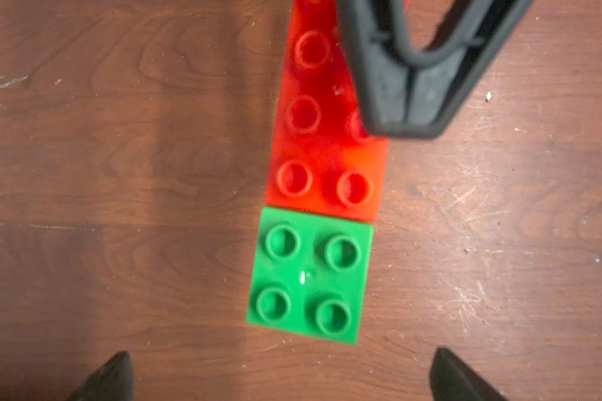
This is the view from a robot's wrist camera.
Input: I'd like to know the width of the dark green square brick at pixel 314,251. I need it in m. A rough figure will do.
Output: 0.03 m
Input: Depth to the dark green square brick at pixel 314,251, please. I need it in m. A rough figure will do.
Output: 0.08 m
